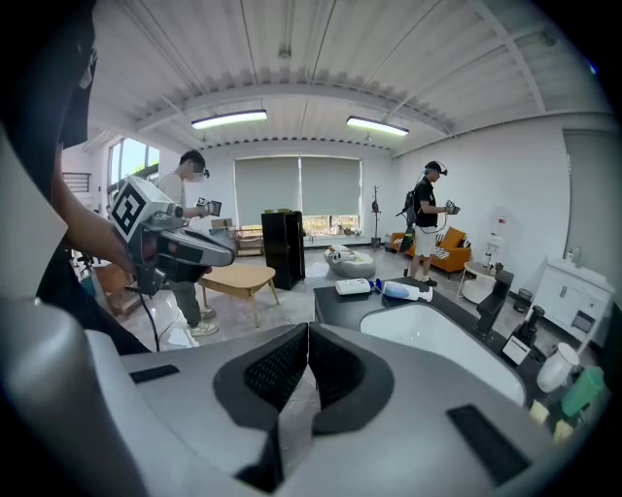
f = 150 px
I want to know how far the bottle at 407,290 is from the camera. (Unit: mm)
I'd estimate 442 mm.
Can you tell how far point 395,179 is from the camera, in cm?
It's about 377.1 cm away.
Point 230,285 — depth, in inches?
Maybe 47.8 in.
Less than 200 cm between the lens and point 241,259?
nope
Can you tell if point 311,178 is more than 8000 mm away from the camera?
nope
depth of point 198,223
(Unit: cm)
329.6 cm from the camera.
